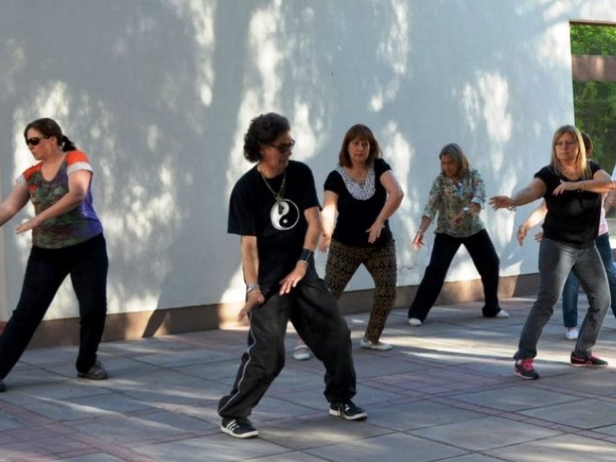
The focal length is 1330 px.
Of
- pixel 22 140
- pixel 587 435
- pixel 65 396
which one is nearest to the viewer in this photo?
pixel 587 435

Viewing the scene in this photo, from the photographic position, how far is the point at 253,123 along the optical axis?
736cm

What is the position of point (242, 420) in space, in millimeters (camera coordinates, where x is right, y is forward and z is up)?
(-362, 7359, -1045)

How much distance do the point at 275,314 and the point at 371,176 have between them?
275cm

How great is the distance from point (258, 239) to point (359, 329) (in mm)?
4452

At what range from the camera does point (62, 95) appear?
1074 cm

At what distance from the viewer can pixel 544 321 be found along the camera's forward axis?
8.97 meters

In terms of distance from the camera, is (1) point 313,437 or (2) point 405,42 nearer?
(1) point 313,437

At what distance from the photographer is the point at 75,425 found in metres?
7.84

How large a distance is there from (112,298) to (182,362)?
141 cm

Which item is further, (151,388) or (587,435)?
(151,388)

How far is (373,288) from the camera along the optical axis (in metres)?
13.0

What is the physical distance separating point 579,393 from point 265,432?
7.16 feet

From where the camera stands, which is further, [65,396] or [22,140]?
[22,140]

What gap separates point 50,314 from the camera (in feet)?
35.6

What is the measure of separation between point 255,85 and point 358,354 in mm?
2915

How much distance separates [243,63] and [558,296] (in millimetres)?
4089

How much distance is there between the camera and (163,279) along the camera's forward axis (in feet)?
37.7

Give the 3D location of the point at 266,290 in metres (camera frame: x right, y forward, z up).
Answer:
(-0.23, 7.29, -0.33)

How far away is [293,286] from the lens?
23.9 ft

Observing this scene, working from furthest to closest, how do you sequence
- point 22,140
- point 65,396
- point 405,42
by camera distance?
point 405,42
point 22,140
point 65,396

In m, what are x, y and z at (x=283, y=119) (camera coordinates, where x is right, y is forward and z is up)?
(-0.14, 7.31, 0.61)

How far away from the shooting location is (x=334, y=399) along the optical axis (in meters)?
7.74
